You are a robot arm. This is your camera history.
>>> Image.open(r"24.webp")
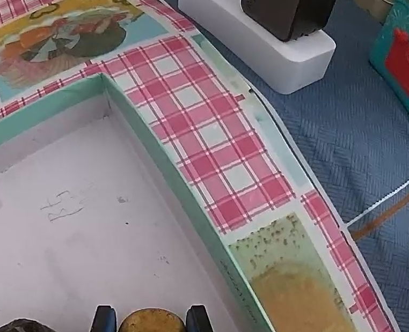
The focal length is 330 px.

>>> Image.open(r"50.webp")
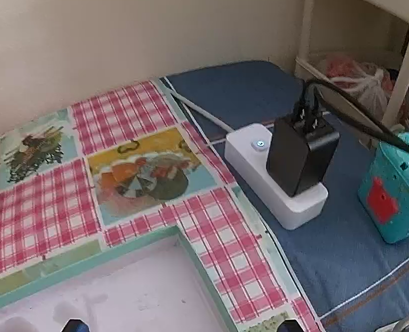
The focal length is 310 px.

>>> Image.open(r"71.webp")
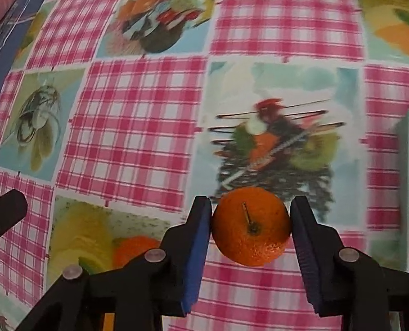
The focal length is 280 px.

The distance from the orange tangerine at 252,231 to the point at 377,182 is 108 mm.
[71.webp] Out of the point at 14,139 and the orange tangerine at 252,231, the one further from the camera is the point at 14,139.
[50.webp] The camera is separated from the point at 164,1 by 396 mm.
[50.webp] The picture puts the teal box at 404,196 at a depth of 229 mm.
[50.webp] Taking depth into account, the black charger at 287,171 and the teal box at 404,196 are 110 mm apart.
